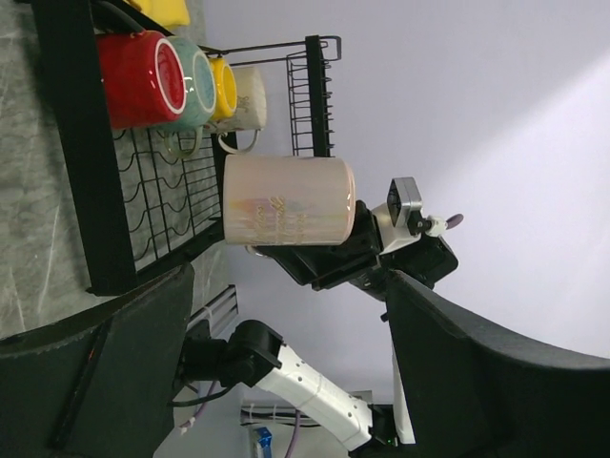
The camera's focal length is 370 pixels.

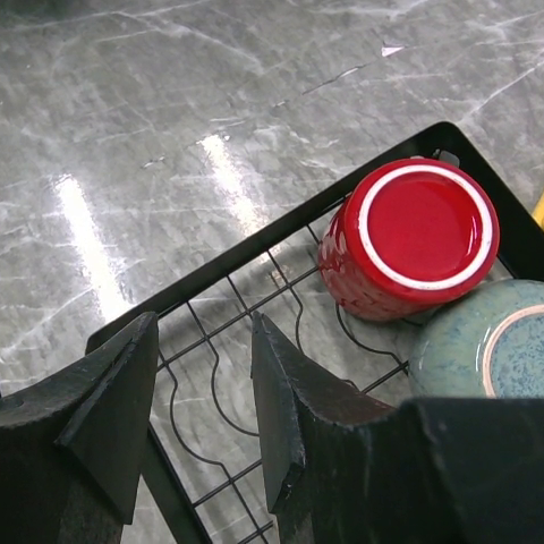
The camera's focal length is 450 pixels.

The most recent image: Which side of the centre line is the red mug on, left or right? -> Right
